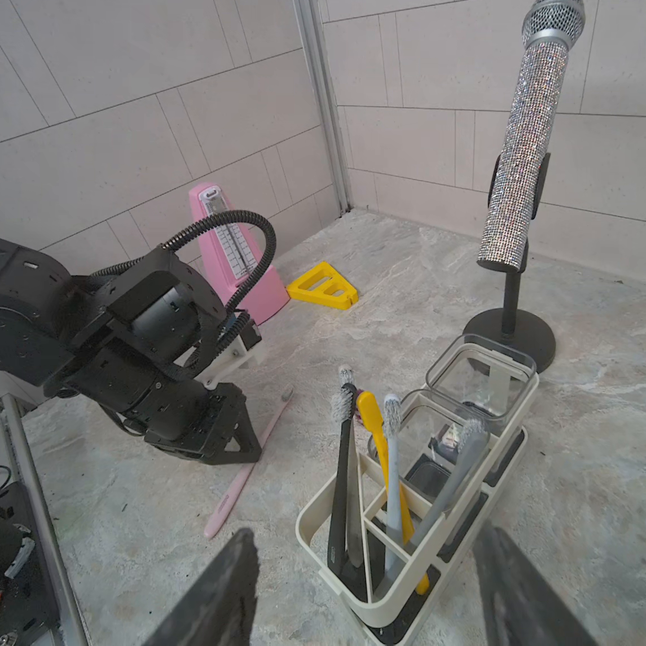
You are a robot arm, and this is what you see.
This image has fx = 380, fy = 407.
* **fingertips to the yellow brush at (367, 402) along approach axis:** 5.1 inches
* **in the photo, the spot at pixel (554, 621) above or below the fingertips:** below
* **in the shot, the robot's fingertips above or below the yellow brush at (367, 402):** below
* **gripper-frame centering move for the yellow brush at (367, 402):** left 0.1 inches, down 2.2 inches
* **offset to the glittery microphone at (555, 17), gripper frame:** right 6.1 inches, up 6.4 inches, forward 13.2 inches
